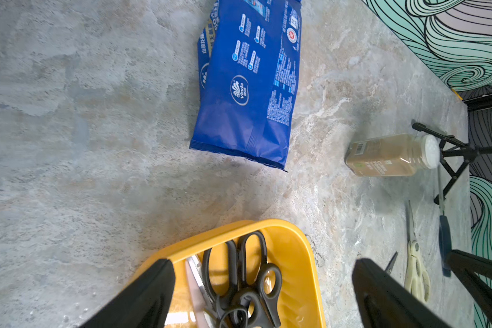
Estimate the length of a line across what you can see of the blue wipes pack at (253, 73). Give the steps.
Actual span ≈ 11.5 cm
Opposite edges: (199, 70), (298, 77)
Apparent span = √((298 − 199)² + (77 − 70)²) = 99 px
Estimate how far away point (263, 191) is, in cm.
23.5
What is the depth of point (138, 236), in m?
0.170
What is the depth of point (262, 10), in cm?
20.9
